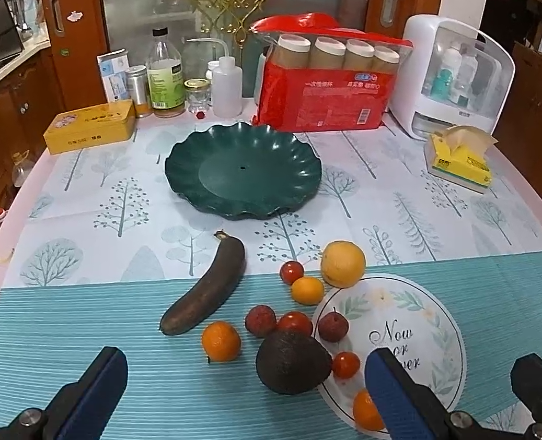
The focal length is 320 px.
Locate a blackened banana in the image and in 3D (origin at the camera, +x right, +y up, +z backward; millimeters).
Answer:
[207, 290], at (-64, -70, -311)

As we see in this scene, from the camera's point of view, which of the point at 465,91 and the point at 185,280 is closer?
the point at 185,280

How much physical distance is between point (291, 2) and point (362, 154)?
1.267 ft

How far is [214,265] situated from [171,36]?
565mm

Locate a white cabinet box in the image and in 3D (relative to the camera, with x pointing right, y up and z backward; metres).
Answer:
[456,75], at (0.432, 0.349, -0.603)

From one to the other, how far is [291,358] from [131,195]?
13.32 inches

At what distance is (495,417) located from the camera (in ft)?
0.829

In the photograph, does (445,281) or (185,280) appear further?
(445,281)

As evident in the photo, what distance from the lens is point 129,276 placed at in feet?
1.141

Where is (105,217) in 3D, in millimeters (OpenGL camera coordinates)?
(-233, 8, -412)

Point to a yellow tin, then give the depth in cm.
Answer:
[89, 127], 52.1 cm

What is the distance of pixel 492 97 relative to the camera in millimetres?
568

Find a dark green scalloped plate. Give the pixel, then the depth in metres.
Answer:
(242, 169), 0.499 metres

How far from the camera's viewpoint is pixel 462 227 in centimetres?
47.0

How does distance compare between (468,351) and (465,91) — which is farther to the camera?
(465,91)

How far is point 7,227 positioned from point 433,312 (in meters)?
0.633

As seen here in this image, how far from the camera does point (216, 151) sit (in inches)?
20.92

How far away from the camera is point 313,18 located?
0.473 m

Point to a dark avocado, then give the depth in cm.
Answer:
(293, 362), 24.8 cm

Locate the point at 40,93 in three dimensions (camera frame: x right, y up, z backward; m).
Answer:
(-1.397, 0.860, -1.522)

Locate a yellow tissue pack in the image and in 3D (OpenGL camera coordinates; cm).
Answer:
[459, 154], at (36.0, 13.5, -53.3)

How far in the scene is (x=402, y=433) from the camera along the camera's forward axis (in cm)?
7.3

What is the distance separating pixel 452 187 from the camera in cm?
54.9
